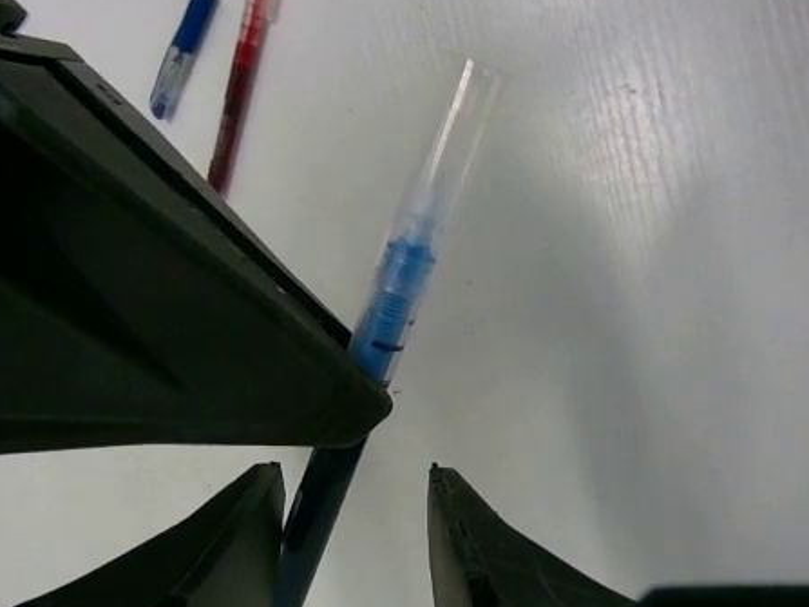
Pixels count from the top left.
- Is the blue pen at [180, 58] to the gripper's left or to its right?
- left
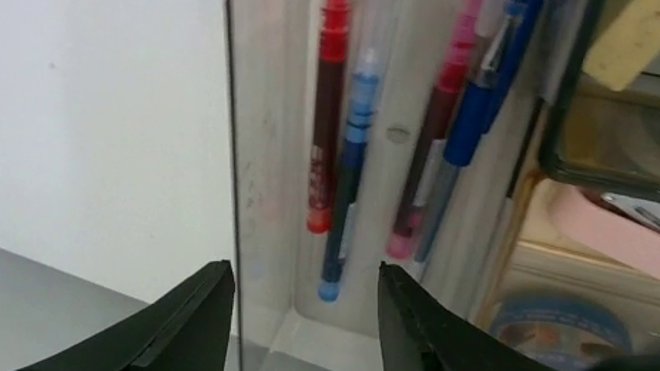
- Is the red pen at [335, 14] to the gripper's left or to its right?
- right
